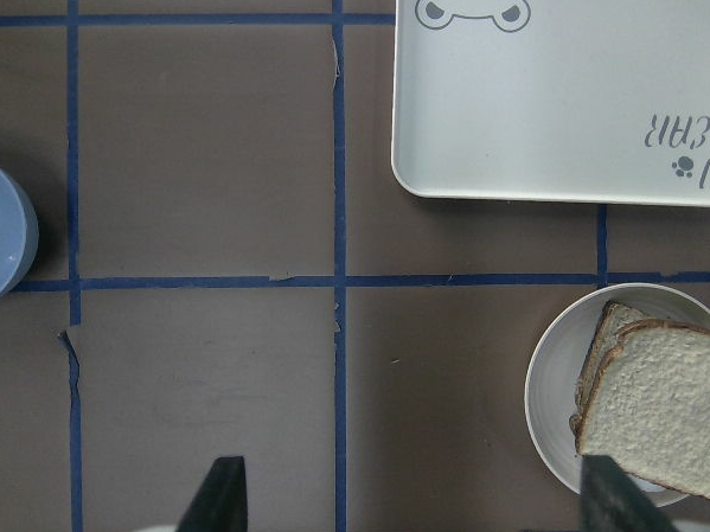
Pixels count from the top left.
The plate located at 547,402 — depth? 49.1 cm
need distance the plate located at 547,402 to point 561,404 1.4 cm
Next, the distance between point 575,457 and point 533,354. 10.8 cm
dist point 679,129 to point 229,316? 44.6 cm
